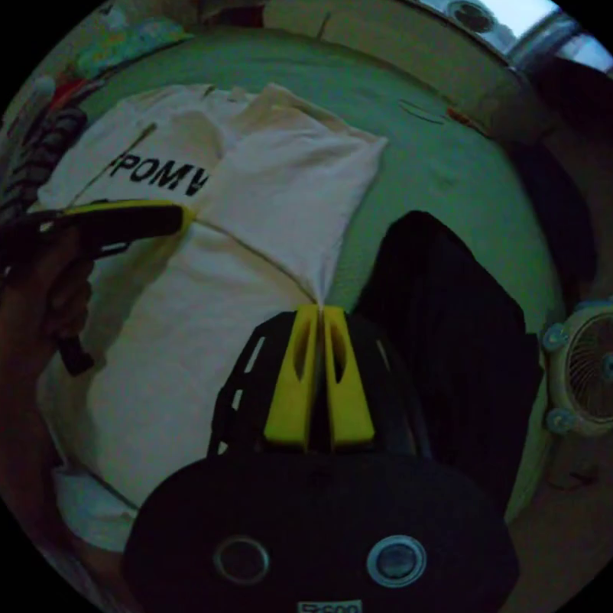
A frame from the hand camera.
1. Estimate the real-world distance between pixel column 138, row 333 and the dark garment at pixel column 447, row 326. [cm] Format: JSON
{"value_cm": 24.6}
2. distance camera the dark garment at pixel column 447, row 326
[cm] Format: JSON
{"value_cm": 13.0}
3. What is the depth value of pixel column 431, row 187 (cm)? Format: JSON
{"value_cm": 28.4}
